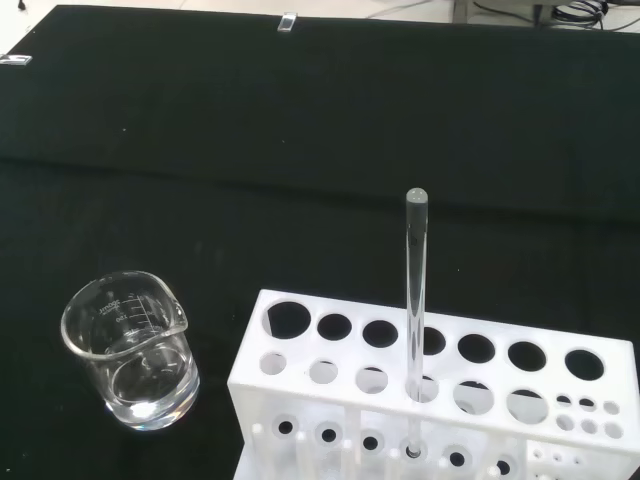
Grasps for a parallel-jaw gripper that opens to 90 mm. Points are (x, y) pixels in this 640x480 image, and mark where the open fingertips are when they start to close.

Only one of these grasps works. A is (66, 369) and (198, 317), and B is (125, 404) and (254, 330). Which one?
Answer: A

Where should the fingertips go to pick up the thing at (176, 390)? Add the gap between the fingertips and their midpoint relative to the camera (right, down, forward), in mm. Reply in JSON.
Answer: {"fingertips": [[61, 372], [193, 306]], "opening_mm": 90, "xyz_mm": [-126, 64, 401]}

